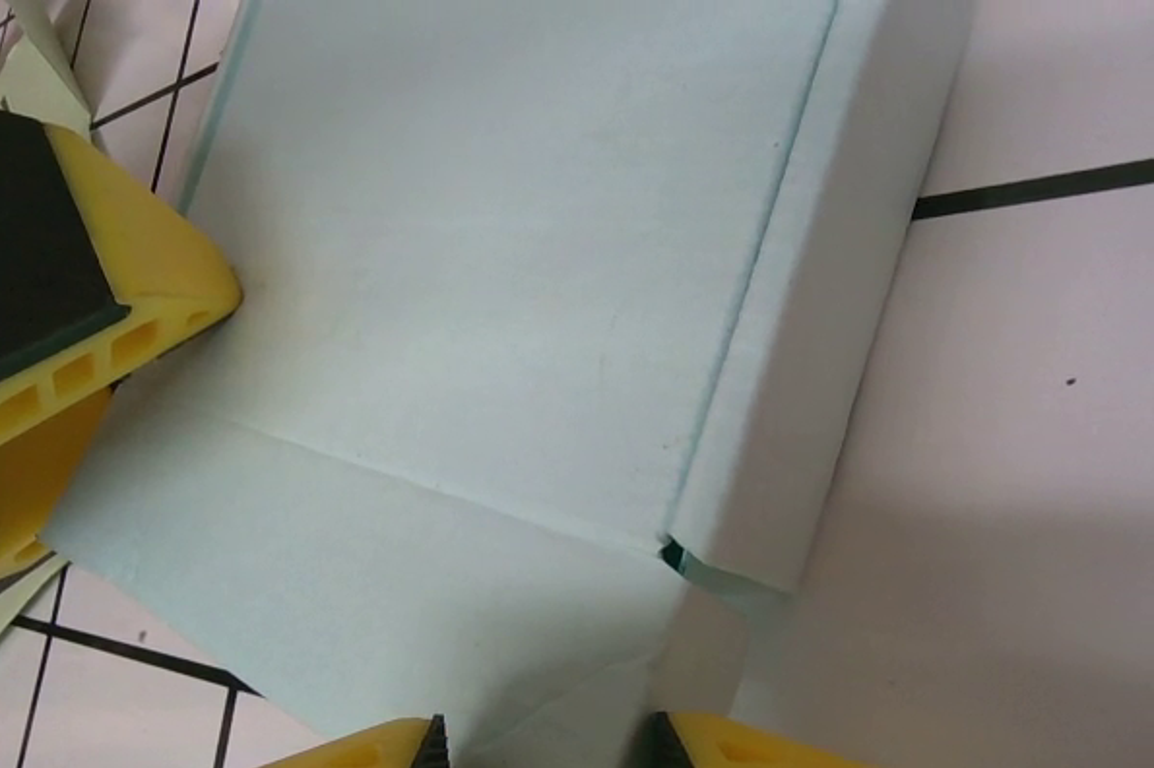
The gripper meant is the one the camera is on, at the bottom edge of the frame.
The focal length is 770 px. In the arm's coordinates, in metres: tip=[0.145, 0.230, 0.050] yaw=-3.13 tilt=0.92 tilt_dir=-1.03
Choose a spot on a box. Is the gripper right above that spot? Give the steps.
Box: pixel (497, 253)
Where the gripper would land: (549, 756)
Error right in the picture ~ -0.007 m
Error up in the picture ~ 0.073 m
Picture right, in the arm's axes = (cos(yaw), sin(yaw)) = (cos(-3.13), sin(-3.13)) = (-1.000, -0.012)
Picture up, in the arm's axes = (-sin(yaw), cos(yaw)) = (0.012, -1.000)
Move = error right * picture right + error up * picture up = -0.007 * (-1.000, -0.012) + 0.073 * (0.012, -1.000) = (0.008, -0.073) m
Goal = tip + move = (0.145, 0.230) + (0.008, -0.073) = (0.153, 0.157) m
Length of the move = sqrt(0.008**2 + (-0.073)**2) = 0.073 m
Lined up (within 0.02 m)? 0.073 >= 0.02, so no
